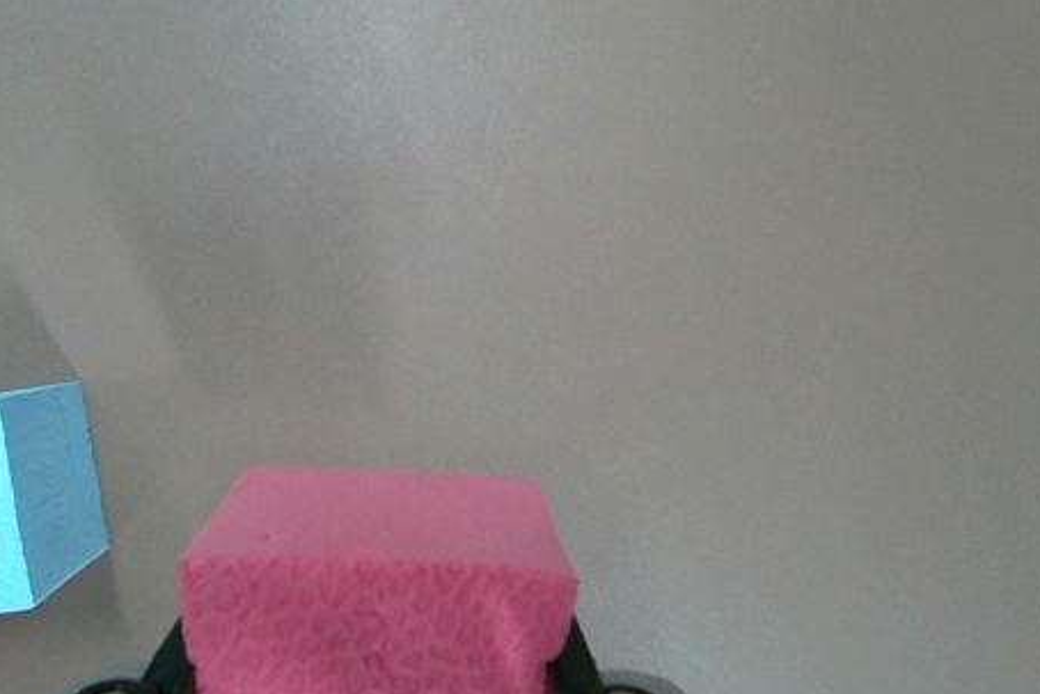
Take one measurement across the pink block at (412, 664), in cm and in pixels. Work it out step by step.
Physical span ≈ 5.1 cm
Endpoints: (195, 664), (544, 664)
Apparent span = 544 − 195 = 349 px
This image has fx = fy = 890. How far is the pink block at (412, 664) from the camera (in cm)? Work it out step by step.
Depth = focal length × physical span / apparent span = 890 × 5.1 / 349 = 13.0 cm
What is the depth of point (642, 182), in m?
0.305
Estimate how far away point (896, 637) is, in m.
0.313
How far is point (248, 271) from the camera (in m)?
0.304
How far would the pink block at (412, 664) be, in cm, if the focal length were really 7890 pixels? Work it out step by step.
Depth = focal length × physical span / apparent span = 7890 × 5.1 / 349 = 115.3 cm
